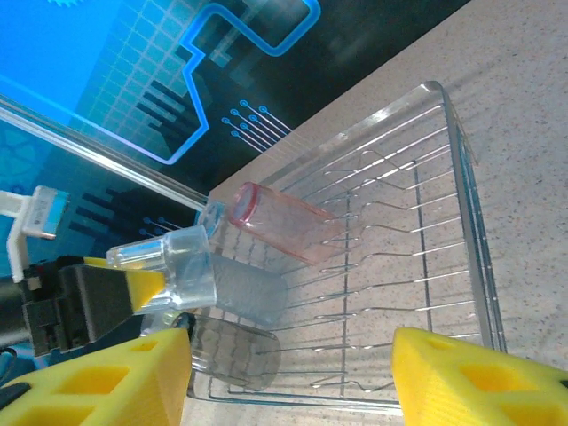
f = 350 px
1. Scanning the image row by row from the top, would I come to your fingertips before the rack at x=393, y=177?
No.
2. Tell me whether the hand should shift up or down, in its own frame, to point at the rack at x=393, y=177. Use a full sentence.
For pointing at the rack at x=393, y=177, the required vertical shift in the gripper frame is down.
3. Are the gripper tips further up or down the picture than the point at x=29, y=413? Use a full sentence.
In the picture, the gripper tips appear further up.
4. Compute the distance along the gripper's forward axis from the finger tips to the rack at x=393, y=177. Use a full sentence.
Counting only the direction the gripper points, the rack at x=393, y=177 is ahead of the jaw tips by 0.398 metres.
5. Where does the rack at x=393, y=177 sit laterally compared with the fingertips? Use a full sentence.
The side-to-side move that centers the gripper on the rack at x=393, y=177 is 0.150 metres right.
